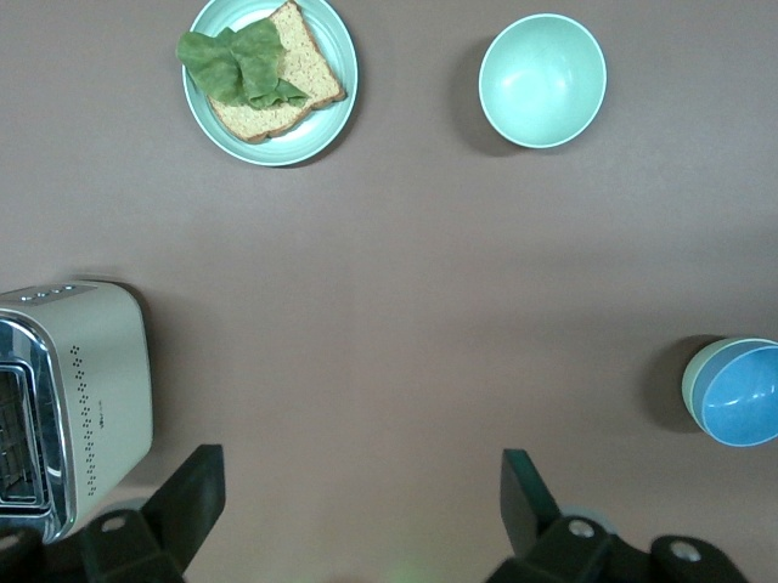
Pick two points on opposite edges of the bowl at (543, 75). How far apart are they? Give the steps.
Actual size ≈ 13.3 cm
Opposite edges: (479, 80), (605, 80)
Apparent size = 605 - 479 = 126 px
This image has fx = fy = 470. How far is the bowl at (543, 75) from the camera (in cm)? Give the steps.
Distance = focal length * actual size / apparent size = 470 * 13.3 / 126 = 49.6 cm
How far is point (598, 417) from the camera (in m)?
0.624
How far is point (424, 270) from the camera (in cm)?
59.1
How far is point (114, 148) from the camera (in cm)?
57.0
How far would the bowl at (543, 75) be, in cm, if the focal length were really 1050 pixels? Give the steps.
Distance = focal length * actual size / apparent size = 1050 * 13.3 / 126 = 110.8 cm
